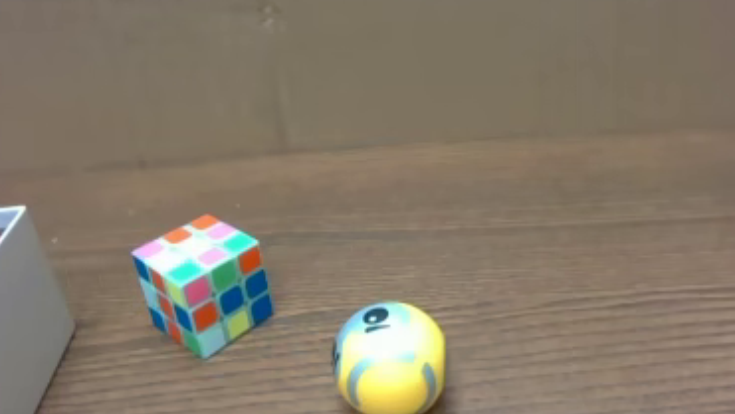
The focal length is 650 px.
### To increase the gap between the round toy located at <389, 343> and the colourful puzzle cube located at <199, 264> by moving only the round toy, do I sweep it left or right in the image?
right

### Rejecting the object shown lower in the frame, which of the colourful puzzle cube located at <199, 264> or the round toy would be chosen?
the colourful puzzle cube

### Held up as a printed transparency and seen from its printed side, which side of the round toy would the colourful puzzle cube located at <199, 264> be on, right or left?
left

